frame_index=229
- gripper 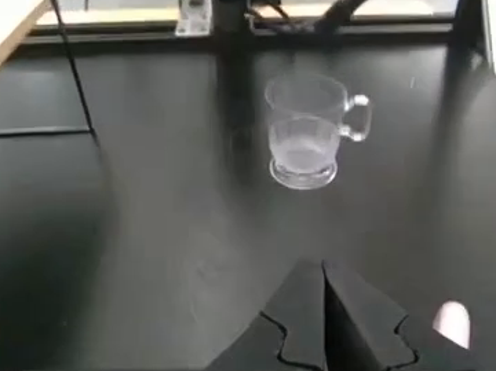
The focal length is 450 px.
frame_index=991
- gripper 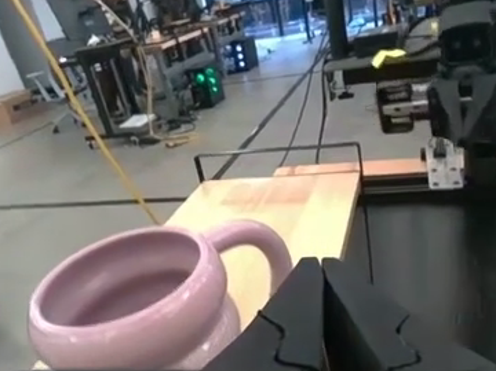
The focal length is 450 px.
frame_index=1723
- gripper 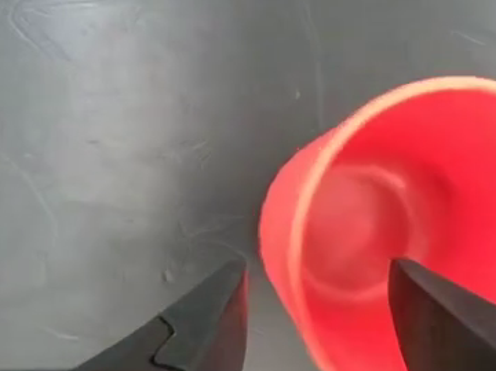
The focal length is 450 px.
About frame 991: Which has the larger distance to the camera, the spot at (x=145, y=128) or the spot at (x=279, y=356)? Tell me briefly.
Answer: The spot at (x=145, y=128) is deeper.
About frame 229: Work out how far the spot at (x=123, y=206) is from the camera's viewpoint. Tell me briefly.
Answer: I'd say 41.6 centimetres.
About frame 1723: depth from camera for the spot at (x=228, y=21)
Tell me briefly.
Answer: I'd estimate 18.9 centimetres.
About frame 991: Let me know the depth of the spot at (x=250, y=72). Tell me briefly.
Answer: Approximately 595.8 centimetres.
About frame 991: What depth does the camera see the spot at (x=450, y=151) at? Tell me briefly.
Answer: I'd say 79.6 centimetres.
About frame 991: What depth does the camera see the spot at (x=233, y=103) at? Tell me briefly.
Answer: 526.7 centimetres from the camera.
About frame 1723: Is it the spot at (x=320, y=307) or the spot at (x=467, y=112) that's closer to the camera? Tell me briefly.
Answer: The spot at (x=467, y=112) is the nearer one.
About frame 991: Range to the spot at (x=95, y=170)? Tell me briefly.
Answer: The depth is 408.3 centimetres.
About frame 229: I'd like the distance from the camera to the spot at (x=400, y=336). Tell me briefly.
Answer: About 6.4 centimetres from the camera.
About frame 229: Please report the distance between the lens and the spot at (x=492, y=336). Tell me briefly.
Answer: The camera is 28.8 centimetres from the spot at (x=492, y=336).
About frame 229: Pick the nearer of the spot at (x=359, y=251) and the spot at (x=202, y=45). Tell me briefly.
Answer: Looks like the spot at (x=359, y=251).
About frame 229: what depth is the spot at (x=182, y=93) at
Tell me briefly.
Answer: That's 57.1 centimetres.
